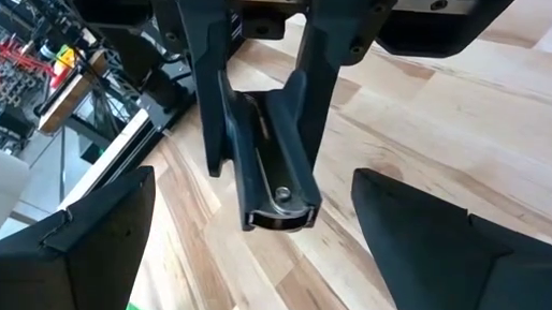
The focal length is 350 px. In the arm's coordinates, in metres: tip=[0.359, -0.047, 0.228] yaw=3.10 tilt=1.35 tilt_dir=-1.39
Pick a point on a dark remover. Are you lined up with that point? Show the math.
Dark remover: at (273, 176)
Where the gripper would land if lowered straight down: (259, 190)
Offset right in the picture ≈ 0.010 m
Offset up in the picture ≈ -0.005 m, after correcting for the viewing angle (in raw pixels, the point is above the landing spot)
Picture right, in the arm's axes = (cos(yaw), sin(yaw)) = (cos(3.10), sin(3.10)) = (-0.999, 0.042)
Picture up, in the arm's axes = (-sin(yaw), cos(yaw)) = (-0.042, -0.999)
Move = offset right * picture right + offset up * picture up = 0.010 * (-0.999, 0.042) + (-0.005) * (-0.042, -0.999) = (-0.010, 0.005) m
New position = tip + move = (0.359, -0.047) + (-0.010, 0.005) = (0.349, -0.042) m
Length of the move = sqrt((-0.010)^2 + 0.005^2) = 0.011 m
Lined up (within 0.02 m)? 0.011 < 0.02, so yes
